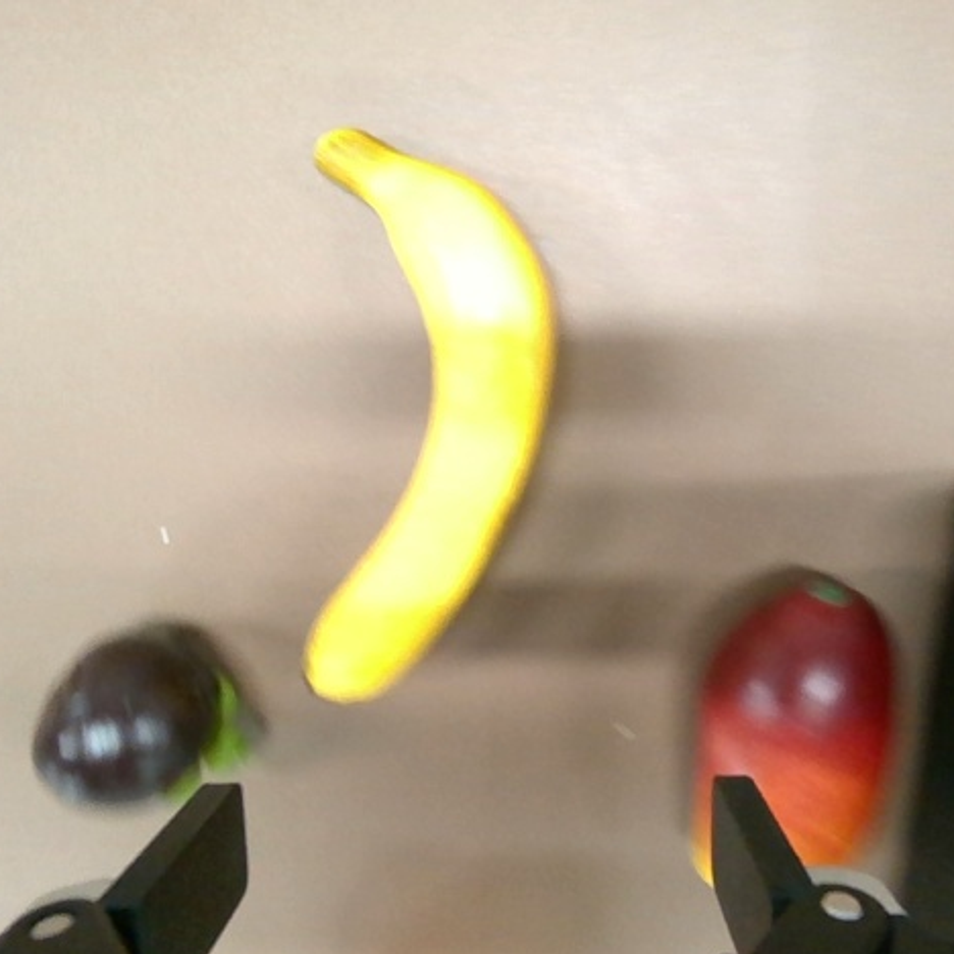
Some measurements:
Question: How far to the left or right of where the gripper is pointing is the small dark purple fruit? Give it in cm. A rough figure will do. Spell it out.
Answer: left twelve centimetres

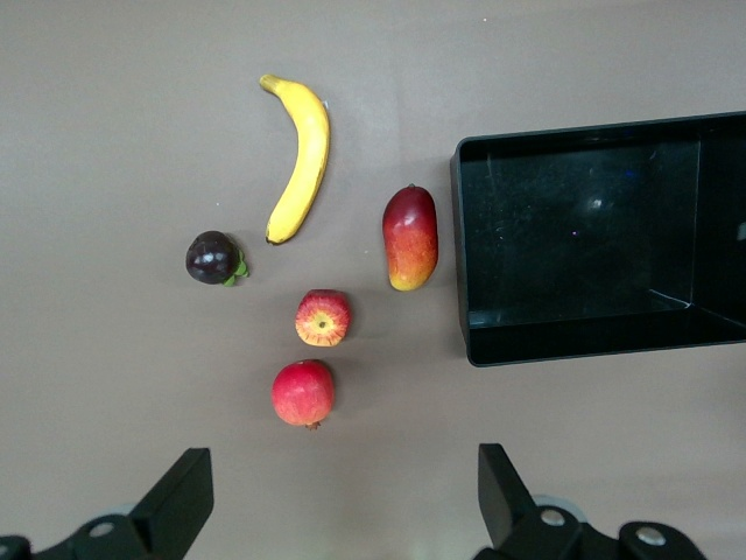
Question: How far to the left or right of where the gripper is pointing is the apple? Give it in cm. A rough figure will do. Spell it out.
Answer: left five centimetres

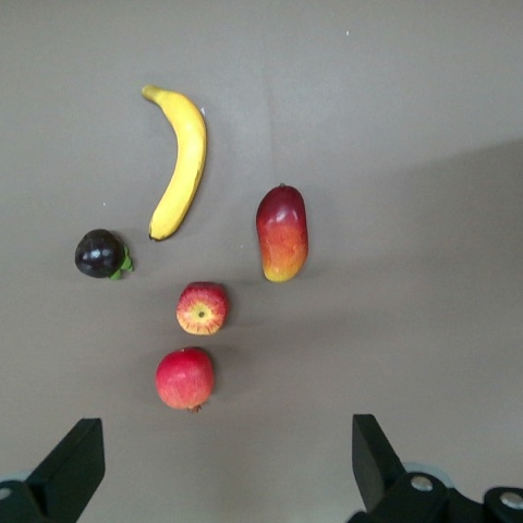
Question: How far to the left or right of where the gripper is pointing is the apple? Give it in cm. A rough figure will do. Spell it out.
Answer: left six centimetres

